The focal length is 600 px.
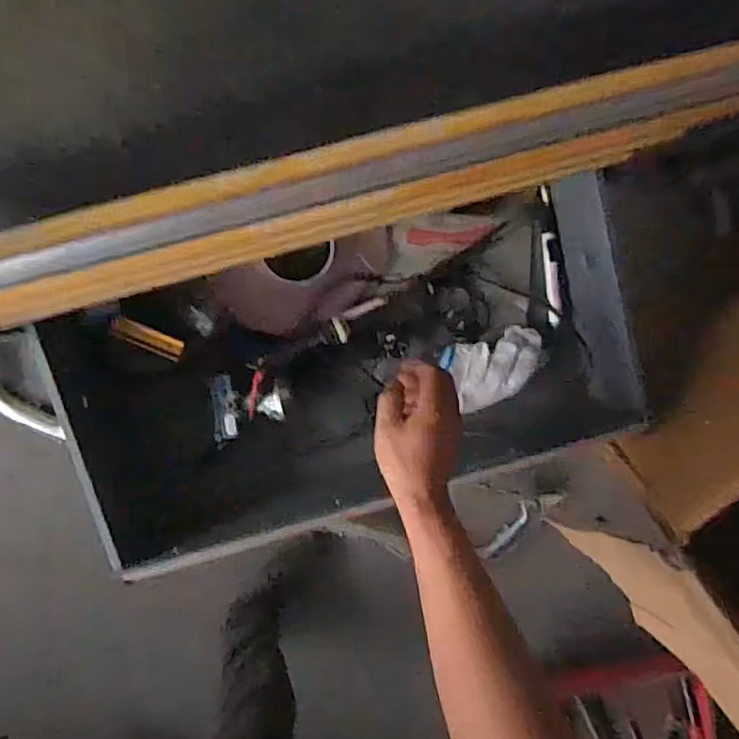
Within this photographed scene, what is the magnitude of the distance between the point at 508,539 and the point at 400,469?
0.76 metres

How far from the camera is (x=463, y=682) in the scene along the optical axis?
45.1 centimetres

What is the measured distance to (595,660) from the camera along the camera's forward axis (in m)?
1.23

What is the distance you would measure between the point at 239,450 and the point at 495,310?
337 millimetres

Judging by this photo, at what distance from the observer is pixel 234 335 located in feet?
2.16

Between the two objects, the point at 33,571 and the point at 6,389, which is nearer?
the point at 6,389

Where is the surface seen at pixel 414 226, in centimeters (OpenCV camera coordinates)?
(4.8, -15.4, 64.3)

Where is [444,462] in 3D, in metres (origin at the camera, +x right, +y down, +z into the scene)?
(0.069, 0.086, 0.552)

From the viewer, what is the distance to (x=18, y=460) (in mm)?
1373

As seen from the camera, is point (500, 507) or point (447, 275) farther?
point (500, 507)

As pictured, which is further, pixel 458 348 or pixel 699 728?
pixel 699 728

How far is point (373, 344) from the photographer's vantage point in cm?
67.4

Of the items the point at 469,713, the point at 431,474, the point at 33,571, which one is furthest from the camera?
the point at 33,571

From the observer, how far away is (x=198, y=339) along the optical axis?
648 mm

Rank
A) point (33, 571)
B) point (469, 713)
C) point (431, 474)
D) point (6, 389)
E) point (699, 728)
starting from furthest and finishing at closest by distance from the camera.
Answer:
point (33, 571) > point (699, 728) > point (6, 389) > point (431, 474) > point (469, 713)

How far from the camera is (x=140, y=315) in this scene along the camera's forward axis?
2.047 ft

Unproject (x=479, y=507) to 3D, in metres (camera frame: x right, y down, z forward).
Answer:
(0.215, 0.271, 1.173)

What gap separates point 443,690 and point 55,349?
0.46m

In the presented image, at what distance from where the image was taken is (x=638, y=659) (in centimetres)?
123.3

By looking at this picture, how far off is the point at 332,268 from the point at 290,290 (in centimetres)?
5.1

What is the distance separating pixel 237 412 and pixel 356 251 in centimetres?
21.9

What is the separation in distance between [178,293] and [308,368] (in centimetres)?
16.1

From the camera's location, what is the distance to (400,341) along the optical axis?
675 millimetres
